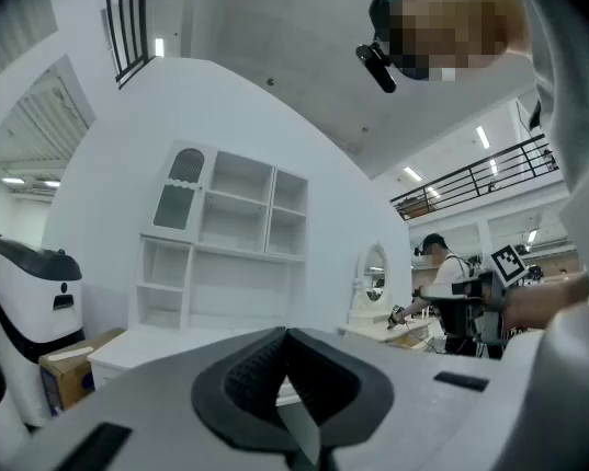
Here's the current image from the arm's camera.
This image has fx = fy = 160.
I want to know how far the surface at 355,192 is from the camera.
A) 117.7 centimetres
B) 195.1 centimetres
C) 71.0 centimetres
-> B) 195.1 centimetres
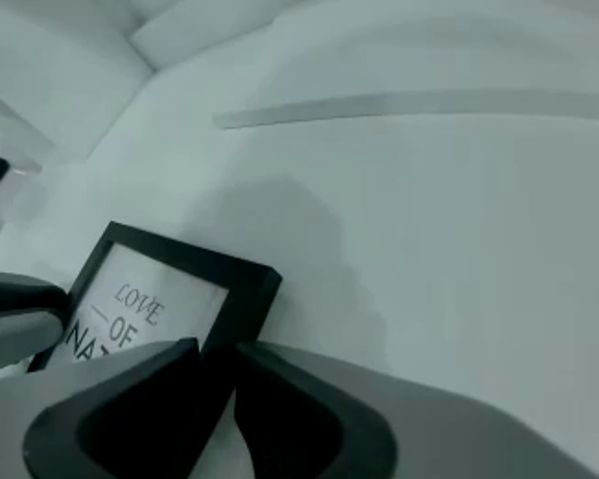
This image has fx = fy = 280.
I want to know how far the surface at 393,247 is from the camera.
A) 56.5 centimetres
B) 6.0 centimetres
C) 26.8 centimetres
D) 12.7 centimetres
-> D) 12.7 centimetres
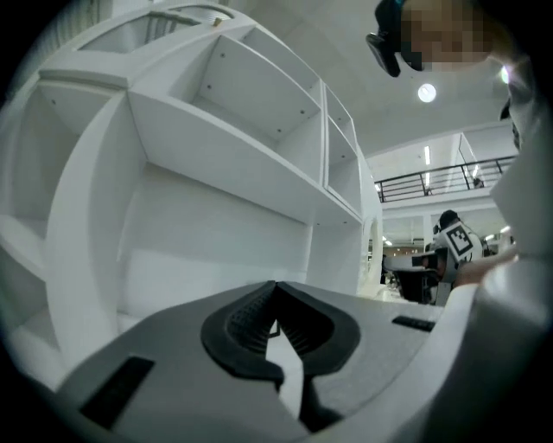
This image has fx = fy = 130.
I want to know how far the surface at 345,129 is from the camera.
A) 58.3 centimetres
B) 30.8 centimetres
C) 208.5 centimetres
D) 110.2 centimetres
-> A) 58.3 centimetres
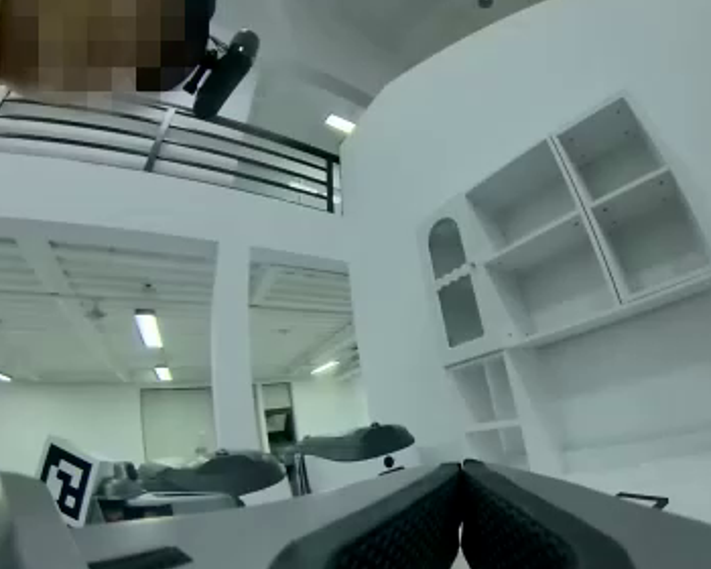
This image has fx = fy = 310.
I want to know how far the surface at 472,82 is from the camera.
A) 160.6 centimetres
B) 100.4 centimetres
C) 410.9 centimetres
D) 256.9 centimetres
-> A) 160.6 centimetres
